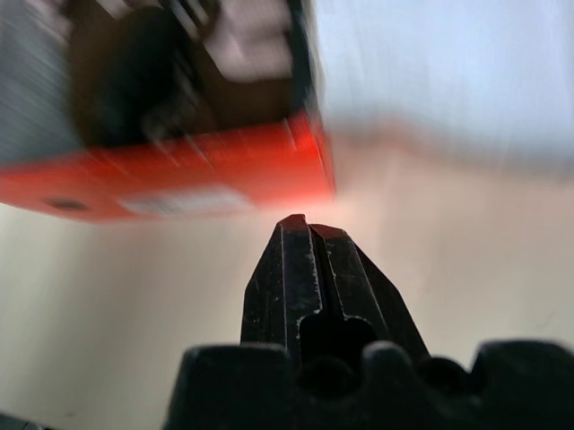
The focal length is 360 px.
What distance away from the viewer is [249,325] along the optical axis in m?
0.06

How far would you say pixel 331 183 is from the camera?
15.9 cm

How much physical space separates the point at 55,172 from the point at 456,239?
163mm

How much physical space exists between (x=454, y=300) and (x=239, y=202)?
102 mm

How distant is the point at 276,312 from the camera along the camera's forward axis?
0.199 ft

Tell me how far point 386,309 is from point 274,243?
27mm

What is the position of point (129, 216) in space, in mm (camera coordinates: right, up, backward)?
(-81, -2, -187)

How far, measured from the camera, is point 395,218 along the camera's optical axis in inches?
6.28

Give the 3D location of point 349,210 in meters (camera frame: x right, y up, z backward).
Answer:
(0.031, 0.001, -0.165)

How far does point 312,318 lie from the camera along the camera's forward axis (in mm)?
60

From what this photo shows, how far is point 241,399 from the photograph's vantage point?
0.138ft

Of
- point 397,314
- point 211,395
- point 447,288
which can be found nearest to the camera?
point 211,395

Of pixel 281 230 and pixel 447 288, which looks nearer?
pixel 281 230

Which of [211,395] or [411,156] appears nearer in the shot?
[211,395]

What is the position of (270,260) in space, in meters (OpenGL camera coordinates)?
(-0.003, -0.010, -0.074)

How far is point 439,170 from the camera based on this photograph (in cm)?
15.8

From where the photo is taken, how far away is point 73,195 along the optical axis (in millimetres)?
154

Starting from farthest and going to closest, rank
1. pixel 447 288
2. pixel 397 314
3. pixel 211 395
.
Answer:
1. pixel 447 288
2. pixel 397 314
3. pixel 211 395

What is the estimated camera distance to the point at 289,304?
0.06m

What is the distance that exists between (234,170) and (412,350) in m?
0.09

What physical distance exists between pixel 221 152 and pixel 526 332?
0.14 metres

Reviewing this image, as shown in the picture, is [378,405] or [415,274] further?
[415,274]

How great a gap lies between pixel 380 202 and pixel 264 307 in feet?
0.37
